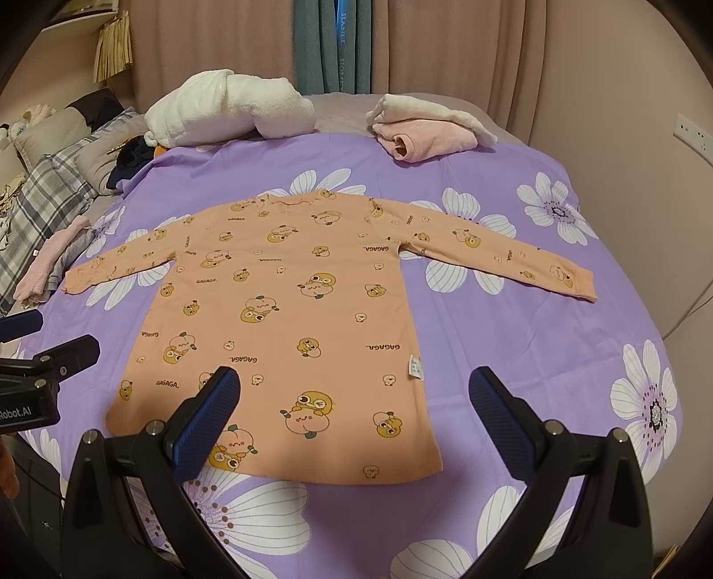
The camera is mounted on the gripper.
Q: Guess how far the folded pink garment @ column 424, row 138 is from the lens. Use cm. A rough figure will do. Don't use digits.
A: forty-nine centimetres
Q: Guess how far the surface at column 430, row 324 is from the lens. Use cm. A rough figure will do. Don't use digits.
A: thirty centimetres
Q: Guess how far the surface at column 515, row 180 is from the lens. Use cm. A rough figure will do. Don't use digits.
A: fifty-four centimetres
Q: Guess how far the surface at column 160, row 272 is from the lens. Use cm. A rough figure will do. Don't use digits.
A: thirty-six centimetres
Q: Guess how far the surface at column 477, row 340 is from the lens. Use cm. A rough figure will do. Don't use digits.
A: twenty-nine centimetres
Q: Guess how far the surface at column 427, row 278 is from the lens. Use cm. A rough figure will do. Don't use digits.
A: thirty-five centimetres
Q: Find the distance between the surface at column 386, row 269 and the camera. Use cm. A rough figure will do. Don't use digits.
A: thirty-six centimetres
